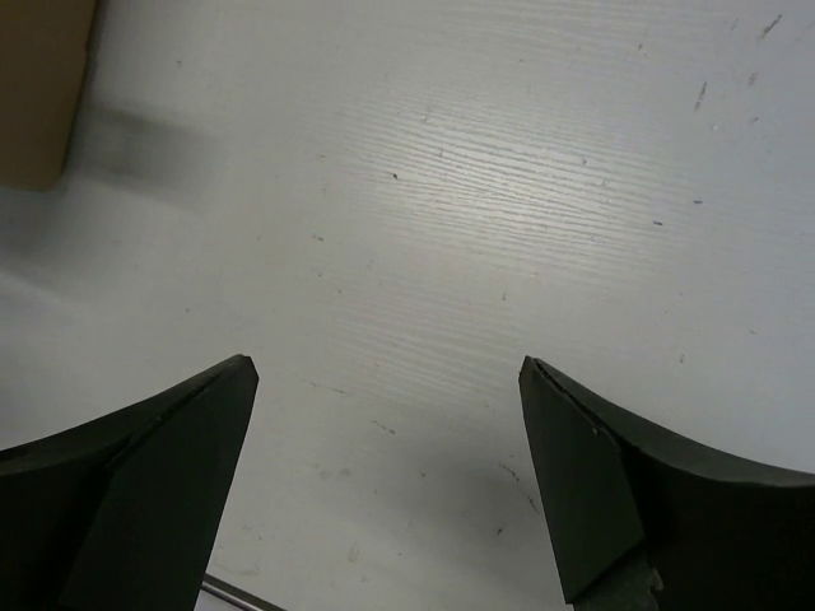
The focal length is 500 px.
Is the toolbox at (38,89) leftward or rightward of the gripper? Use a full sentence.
In the photo, the toolbox at (38,89) is found to the left of the gripper.

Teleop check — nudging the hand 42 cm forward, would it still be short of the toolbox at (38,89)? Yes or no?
No.

